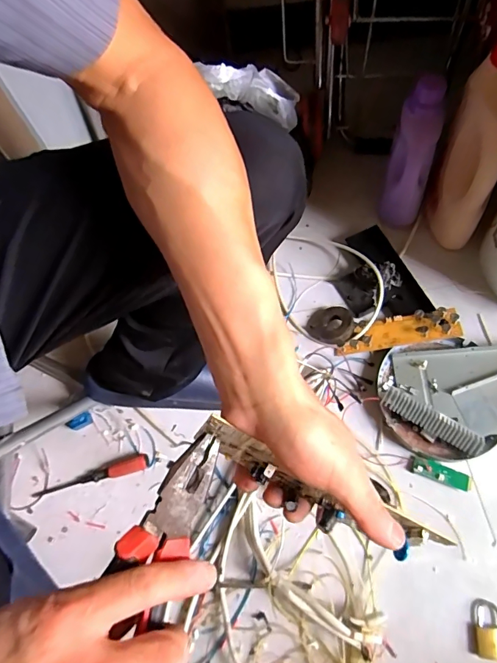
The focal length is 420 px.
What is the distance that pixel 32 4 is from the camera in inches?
7.78

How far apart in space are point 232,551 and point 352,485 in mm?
416

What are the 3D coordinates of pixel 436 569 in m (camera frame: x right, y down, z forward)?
(0.254, 0.313, 0.575)

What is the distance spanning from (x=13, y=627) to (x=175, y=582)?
80 millimetres

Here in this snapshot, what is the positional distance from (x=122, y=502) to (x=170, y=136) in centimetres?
55.6

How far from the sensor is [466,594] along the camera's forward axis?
56.0cm

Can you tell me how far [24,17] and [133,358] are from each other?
1.377 feet

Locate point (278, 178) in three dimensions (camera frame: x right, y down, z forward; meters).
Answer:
(0.026, -0.128, 0.338)

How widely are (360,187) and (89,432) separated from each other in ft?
2.304

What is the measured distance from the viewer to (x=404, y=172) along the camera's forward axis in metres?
0.706

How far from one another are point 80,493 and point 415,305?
0.610 metres

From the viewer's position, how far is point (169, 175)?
0.273 metres

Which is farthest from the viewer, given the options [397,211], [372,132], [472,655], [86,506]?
[372,132]

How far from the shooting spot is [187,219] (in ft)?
0.900

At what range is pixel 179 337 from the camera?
1.747ft

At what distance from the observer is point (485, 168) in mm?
623

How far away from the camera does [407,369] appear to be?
0.682 meters

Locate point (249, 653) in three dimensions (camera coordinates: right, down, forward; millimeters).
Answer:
(6, 396, 573)

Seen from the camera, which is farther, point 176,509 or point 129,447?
point 129,447

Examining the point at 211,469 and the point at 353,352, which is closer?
the point at 211,469

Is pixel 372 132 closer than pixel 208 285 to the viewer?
No

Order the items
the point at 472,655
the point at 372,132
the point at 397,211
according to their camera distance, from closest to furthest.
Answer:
1. the point at 472,655
2. the point at 397,211
3. the point at 372,132

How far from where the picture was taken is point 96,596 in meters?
0.251
